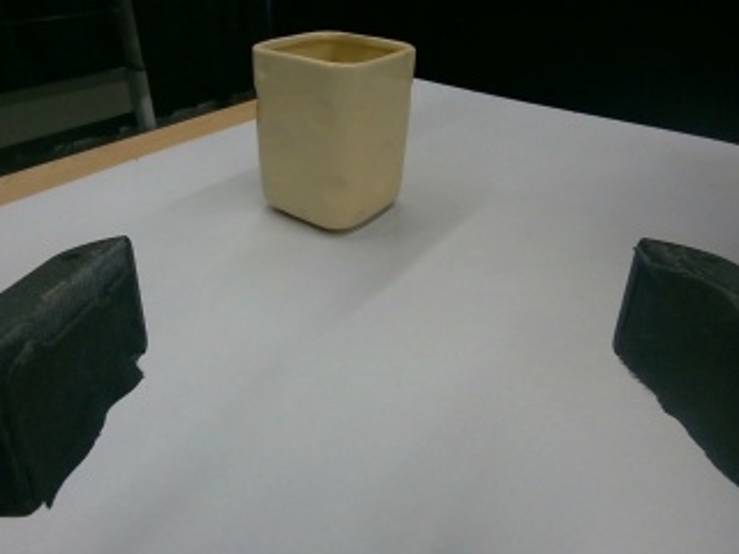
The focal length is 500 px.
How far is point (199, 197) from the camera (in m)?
0.379
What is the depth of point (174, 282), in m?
0.291
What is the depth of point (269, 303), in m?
0.278
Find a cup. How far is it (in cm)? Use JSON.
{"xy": [331, 75], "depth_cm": 27.7}
